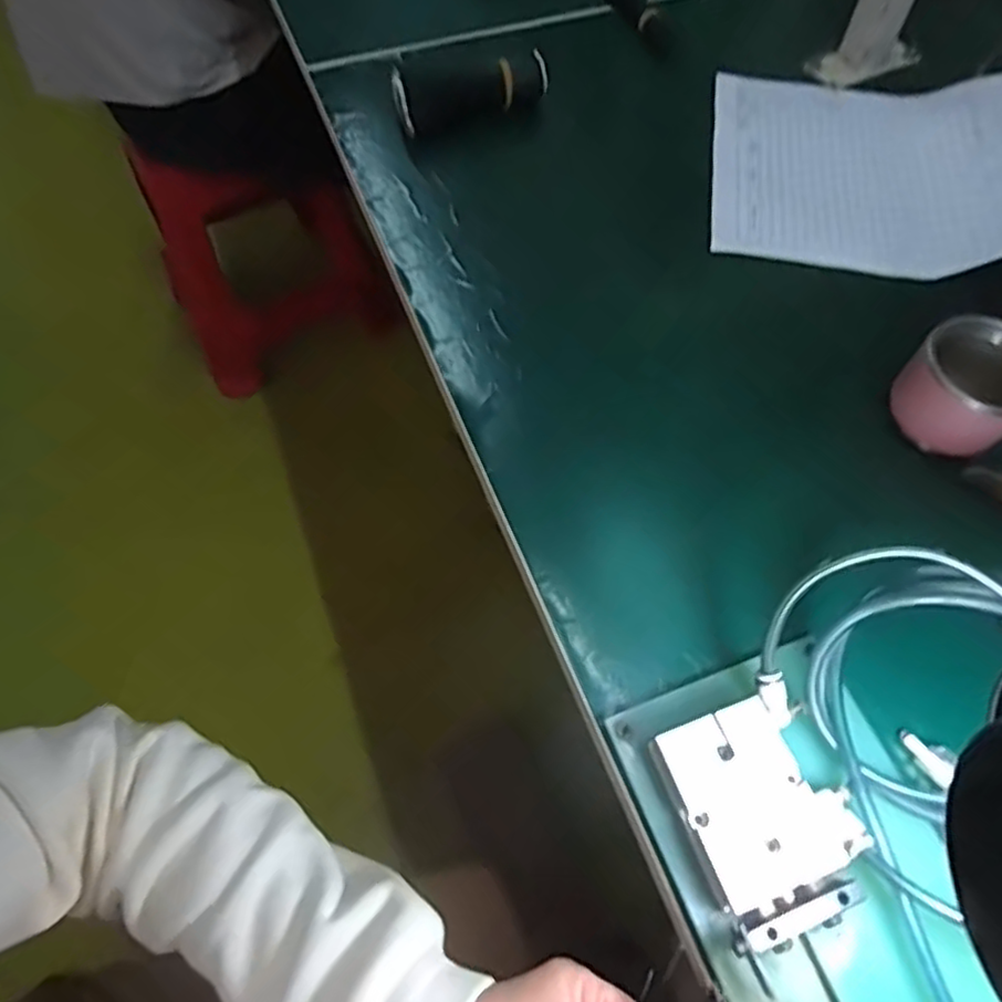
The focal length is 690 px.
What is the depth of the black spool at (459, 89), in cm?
54.5
